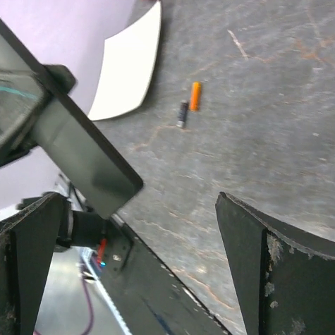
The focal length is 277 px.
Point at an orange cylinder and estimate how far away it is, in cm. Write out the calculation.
Location: (196, 95)
Opposite edges: (193, 111), (197, 81)
Apparent size = sqrt((197 - 193)^2 + (111 - 81)^2) = 30 px
Actual size ≈ 4.5 cm
Depth = focal length * actual size / apparent size = 277 * 4.5 / 30 = 41.5 cm
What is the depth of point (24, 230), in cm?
10.3
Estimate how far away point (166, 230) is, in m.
0.39
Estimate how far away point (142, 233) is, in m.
0.43
